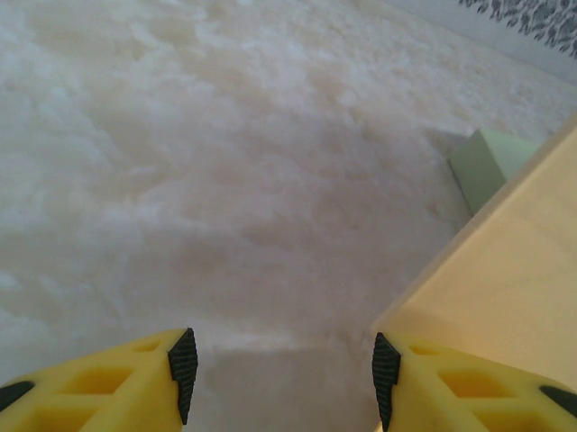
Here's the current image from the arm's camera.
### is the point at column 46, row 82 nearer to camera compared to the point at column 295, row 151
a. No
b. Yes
b.

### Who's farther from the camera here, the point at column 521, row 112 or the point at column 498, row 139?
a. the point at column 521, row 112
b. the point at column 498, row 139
a.

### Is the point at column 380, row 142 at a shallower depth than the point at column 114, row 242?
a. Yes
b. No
b.

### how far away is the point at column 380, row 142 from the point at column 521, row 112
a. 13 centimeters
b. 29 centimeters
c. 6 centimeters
b.

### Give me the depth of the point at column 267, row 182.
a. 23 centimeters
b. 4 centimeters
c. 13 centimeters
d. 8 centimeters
a.

